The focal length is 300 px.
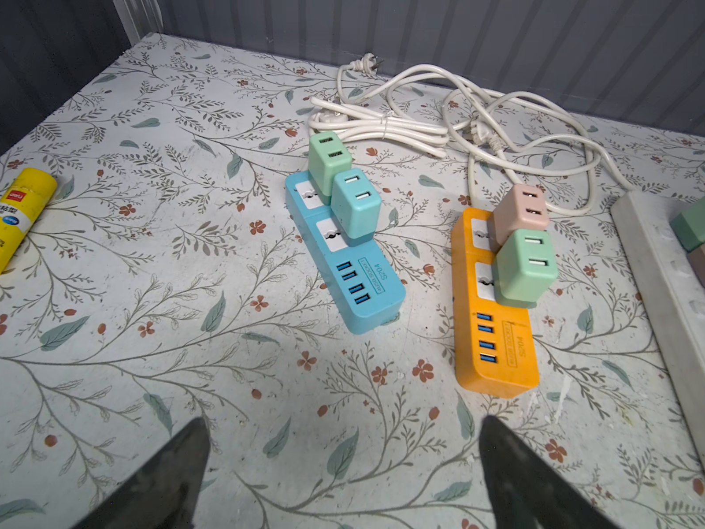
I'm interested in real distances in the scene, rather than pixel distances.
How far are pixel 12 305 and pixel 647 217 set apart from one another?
60.1 cm

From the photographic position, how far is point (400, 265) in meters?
0.293

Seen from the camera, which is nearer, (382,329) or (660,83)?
(382,329)

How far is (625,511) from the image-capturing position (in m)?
0.208

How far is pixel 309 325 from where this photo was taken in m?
0.249

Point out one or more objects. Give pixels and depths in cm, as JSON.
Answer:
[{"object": "orange power strip", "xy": [491, 348], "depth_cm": 22.6}, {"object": "blue power strip", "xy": [359, 283], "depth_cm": 24.1}]

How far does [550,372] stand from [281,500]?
228 mm

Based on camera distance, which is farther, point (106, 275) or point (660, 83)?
point (660, 83)

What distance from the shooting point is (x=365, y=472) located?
0.200m

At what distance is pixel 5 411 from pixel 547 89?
2.436 ft

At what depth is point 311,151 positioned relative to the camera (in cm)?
26.0

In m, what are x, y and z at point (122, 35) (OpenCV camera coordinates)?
(-0.378, -0.352, 0.474)

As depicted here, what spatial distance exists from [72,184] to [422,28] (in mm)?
509

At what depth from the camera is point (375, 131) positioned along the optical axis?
37.0cm

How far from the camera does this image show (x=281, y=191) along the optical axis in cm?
32.4

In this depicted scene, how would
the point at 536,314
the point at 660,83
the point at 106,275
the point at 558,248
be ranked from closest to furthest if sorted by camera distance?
the point at 106,275 < the point at 536,314 < the point at 558,248 < the point at 660,83

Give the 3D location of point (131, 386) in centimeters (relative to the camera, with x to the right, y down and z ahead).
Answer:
(-15.9, 8.2, 20.8)

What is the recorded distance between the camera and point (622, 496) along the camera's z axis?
21.2cm
